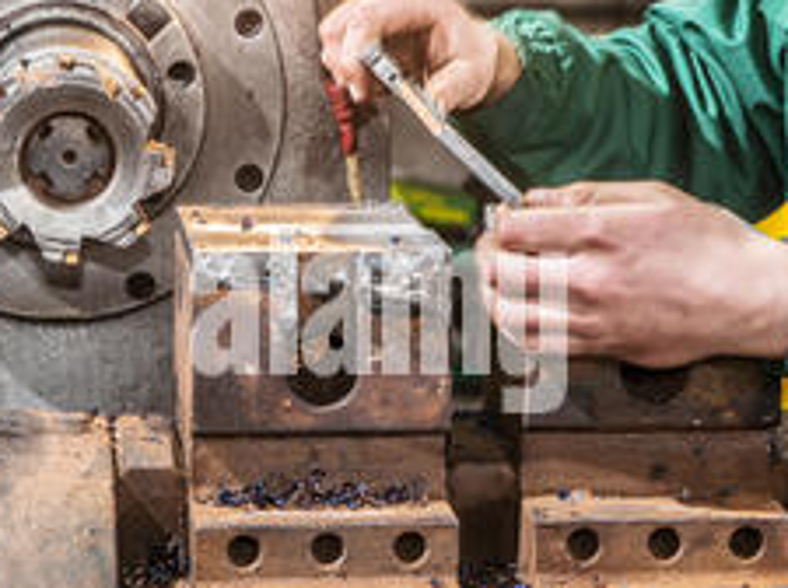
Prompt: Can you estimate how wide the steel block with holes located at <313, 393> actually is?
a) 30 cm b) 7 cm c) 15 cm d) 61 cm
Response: c

